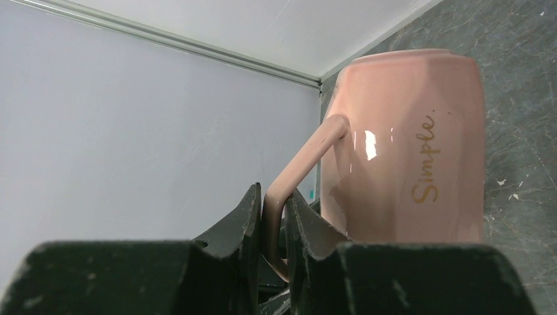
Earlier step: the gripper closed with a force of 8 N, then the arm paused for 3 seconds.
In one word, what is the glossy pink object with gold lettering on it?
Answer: Mug
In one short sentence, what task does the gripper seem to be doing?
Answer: It seems to be gripping a pink mug by its handle to pick it up or move it.
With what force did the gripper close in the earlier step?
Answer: 8 N
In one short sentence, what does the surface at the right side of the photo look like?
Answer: It is a dark grey, mottled surface with lighter specks.
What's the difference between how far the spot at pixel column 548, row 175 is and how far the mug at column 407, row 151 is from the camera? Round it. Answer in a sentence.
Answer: With the mug at column 407, row 151 set to zero depth, the spot at pixel column 548, row 175 sits at 0.23 m.
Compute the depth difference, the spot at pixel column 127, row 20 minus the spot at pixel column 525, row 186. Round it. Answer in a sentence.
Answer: From the viewpoint, the spot at pixel column 127, row 20 is farther than the spot at pixel column 525, row 186 by approximately 0.38 m.
